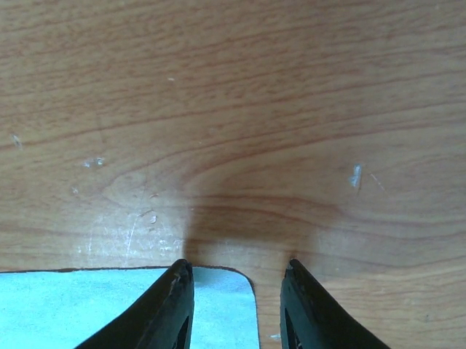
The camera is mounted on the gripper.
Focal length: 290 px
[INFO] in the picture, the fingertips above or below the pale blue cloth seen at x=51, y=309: above
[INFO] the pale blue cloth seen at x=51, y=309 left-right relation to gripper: left
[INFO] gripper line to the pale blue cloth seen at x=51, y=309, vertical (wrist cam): 2.5cm down
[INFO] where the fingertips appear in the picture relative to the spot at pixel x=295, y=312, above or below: above
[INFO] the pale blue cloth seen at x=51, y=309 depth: 11.0cm
